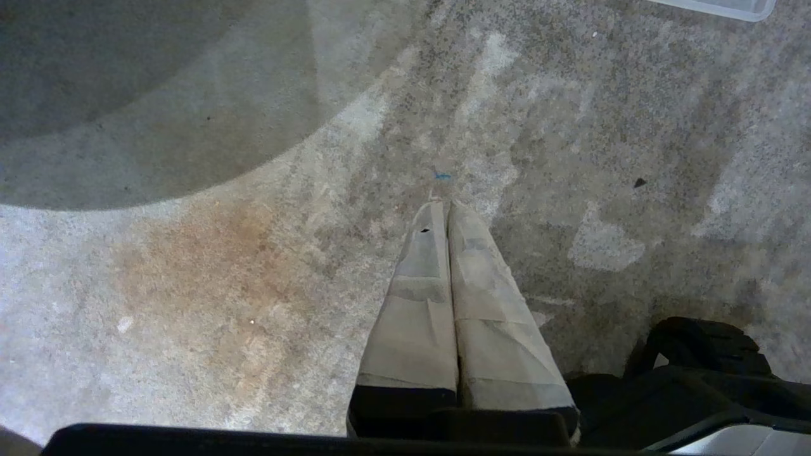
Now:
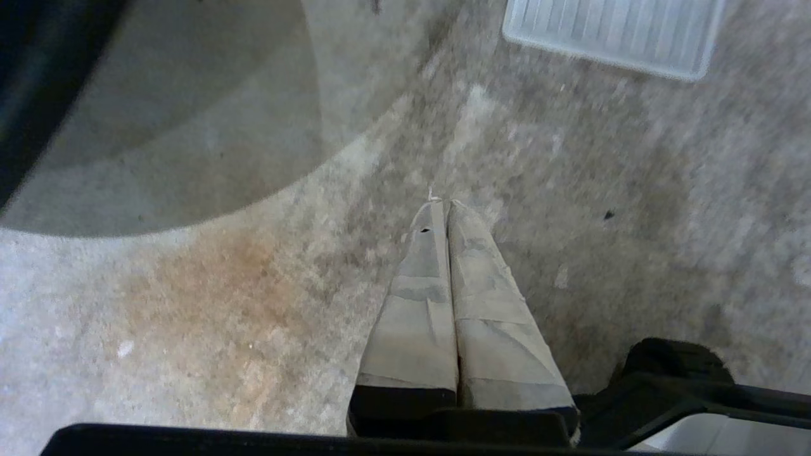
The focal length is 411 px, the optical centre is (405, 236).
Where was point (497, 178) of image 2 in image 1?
[515, 141]
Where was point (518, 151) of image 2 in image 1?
[540, 109]
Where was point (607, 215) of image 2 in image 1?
[638, 182]
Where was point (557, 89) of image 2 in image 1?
[589, 35]
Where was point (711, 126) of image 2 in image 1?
[769, 77]
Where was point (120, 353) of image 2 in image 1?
[121, 328]
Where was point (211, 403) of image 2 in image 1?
[216, 377]
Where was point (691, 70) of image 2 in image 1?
[753, 9]
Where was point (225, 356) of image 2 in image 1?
[226, 331]
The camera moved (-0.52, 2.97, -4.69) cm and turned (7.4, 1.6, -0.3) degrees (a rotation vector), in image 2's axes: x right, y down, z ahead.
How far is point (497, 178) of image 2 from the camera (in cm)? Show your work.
Same point in image 1: (515, 141)
Lens distortion: small
With the camera's turn undone = (515, 141) rotated by (-7.4, -1.6, 0.3) degrees = (501, 197)
Disparity in y = 197 - 178 = 19 px
Pixels from centre = 197 - 236 = -39 px
Depth = (focal length * move down - pixels from centre * move ahead) / disparity = (411 * 2.97 - (-39) * (-4.69)) / 19 = (1220.67 - 182.91) / 19 = 1037.76 / 19 = 54.6 cm
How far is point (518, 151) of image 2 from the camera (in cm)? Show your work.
Same point in image 1: (540, 109)
Lens distortion: small
With the camera's turn undone = (540, 109) rotated by (-7.4, -1.6, 0.3) degrees = (524, 167)
Disparity in y = 167 - 151 = 16 px
Pixels from centre = 167 - 236 = -69 px
Depth = (focal length * move down - pixels from centre * move ahead) / disparity = (411 * 2.97 - (-69) * (-4.69)) / 16 = (1220.67 - 323.61) / 16 = 897.06 / 16 = 56.1 cm
